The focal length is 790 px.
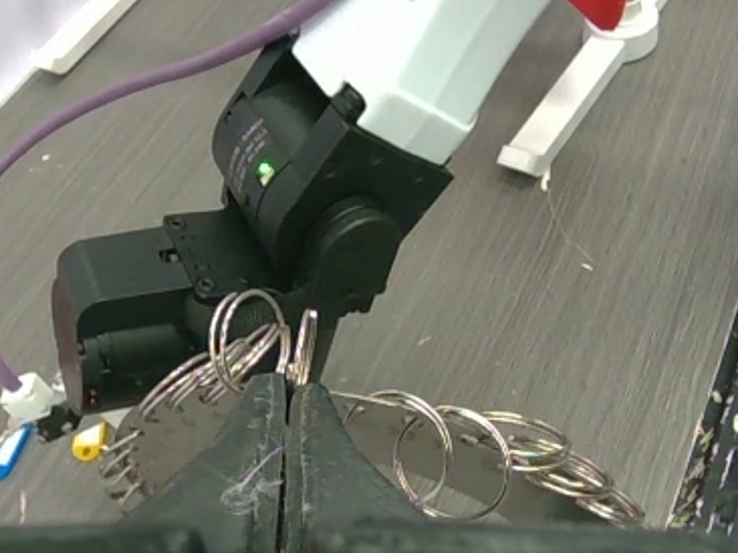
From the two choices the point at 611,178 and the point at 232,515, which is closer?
the point at 232,515

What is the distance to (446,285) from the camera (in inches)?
22.45

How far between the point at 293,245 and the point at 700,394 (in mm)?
320

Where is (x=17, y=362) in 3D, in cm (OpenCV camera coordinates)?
(-27.3, 6.6, 58.6)

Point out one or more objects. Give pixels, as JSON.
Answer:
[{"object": "purple cable", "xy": [65, 118]}, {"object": "keyring", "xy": [464, 453]}]

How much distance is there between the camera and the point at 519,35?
268mm

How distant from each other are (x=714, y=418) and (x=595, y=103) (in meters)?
0.284

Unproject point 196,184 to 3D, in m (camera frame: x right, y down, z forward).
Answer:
(-0.149, -0.079, 0.675)

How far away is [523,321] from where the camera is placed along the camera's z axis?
542mm

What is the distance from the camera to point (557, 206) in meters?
0.598

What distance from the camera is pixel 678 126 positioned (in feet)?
2.066

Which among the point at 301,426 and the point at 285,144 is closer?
the point at 301,426

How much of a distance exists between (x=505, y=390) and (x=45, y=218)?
1.399 ft

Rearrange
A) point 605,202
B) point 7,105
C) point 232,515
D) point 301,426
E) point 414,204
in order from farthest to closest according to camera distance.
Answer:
point 7,105, point 605,202, point 414,204, point 301,426, point 232,515

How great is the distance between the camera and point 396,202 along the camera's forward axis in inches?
11.27

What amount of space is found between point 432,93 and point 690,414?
31.4 centimetres

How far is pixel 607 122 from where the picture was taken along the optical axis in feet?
2.109

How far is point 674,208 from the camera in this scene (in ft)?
1.908
